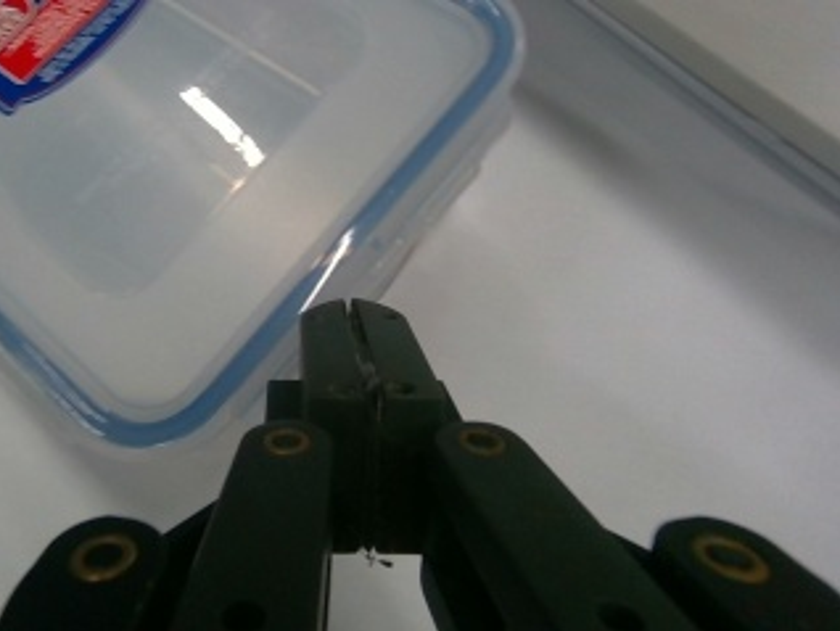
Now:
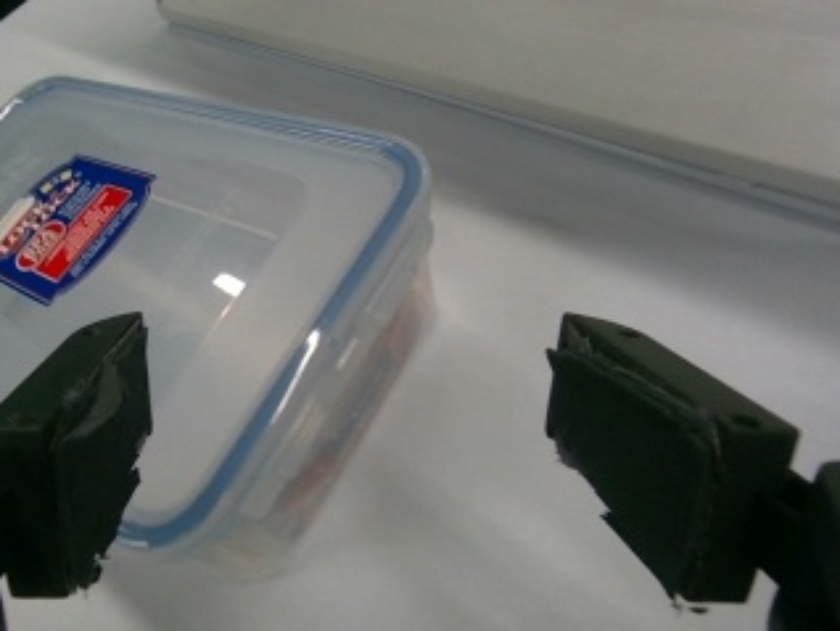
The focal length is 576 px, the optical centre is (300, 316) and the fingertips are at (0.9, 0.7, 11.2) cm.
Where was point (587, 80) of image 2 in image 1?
out of view
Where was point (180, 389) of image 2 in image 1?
[182, 267]
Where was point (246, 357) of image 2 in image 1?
[266, 240]
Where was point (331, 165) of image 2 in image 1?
[403, 11]
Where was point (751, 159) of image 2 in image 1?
[794, 114]
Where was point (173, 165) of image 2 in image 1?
out of view
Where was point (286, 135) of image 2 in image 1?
out of view
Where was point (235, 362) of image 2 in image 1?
[250, 244]
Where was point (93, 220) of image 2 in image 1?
[75, 6]
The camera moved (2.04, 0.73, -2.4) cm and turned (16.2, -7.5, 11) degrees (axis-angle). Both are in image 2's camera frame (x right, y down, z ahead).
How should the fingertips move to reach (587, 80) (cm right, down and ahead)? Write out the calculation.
Same point in image 1: out of view, so can't triangulate
Depth by eye ≈ 22.2 cm
Right of the camera ≈ 11.2 cm
Down from the camera ≈ -9.2 cm
Offset = (right, down, depth) − fingertips = (11.2, -9.2, 22.2) − (0.9, 0.7, 11.2) = (10.3, -9.9, 11.0) cm
Would closing now pinch that exact spot? no
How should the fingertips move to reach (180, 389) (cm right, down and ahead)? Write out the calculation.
Same point in image 1: (182, 267)
Lens distortion: small
Corrected for the turn = (182, 267) rotated by (-16.2, 7.5, -11) degrees = (266, 447)
Shift in x = 266 − 180 = 86 px
Pixels from centre = 266 − 300 = -34 px
Depth = (focal length × move right − pixels from centre × move ahead) / shift = (576 × 2.04 − (-34) × (-2.4)) / 86 = (1175.04 − 81.6) / 86 = 1093.44 / 86 = 12.7 cm
Right of the camera = (x − centre x) × depth / focal length = (180 − 300) × 12.7 / 576 = -2.6 cm
Down from the camera = (y − centre y) × depth / focal length = (389 − 316) × 12.7 / 576 = 1.6 cm
Offset = (right, down, depth) − fingertips = (-2.6, 1.6, 12.7) − (0.9, 0.7, 11.2) = (-3.5, 0.9, 1.5) cm
Would closing now pinch that exact spot? maybe
